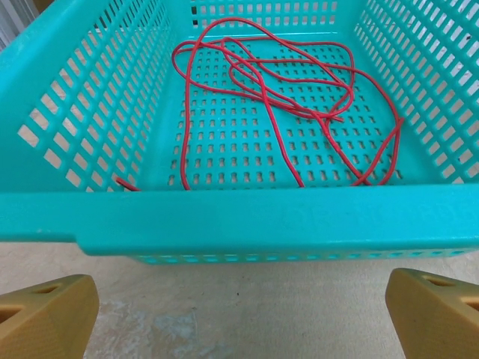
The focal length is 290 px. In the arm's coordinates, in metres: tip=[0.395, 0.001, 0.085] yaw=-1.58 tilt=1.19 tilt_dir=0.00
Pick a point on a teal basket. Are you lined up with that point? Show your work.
Teal basket: pixel (92, 90)
Going straight down, the gripper lands at: (239, 284)
Error right in the image ≈ -0.085 m
Error up in the image ≈ 0.111 m
Image right, in the arm's axes = (cos(yaw), sin(yaw)) = (cos(-1.58), sin(-1.58)) = (-0.009, -1.000)
Image up, in the arm's axes = (-sin(yaw), cos(yaw)) = (1.000, -0.009)
Move = error right · image right + error up · image up = -0.085 · (-0.009, -1.000) + 0.111 · (1.000, -0.009) = (0.112, 0.084) m
New position = tip + move = (0.395, 0.001) + (0.112, 0.084) = (0.507, 0.085) m
Length of the move = √(0.112² + 0.084²) = 0.140 m
Lined up (within 0.02 m)? 0.140 ≥ 0.02, so no
